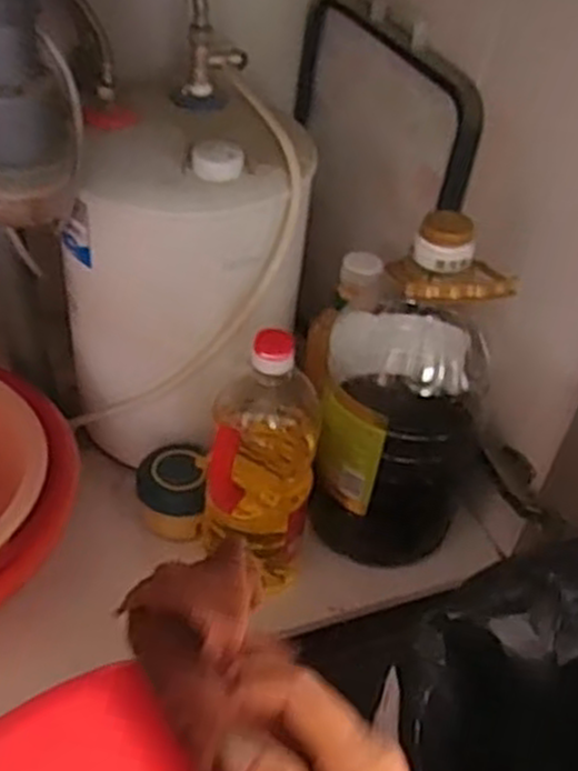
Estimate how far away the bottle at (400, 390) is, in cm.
80.2
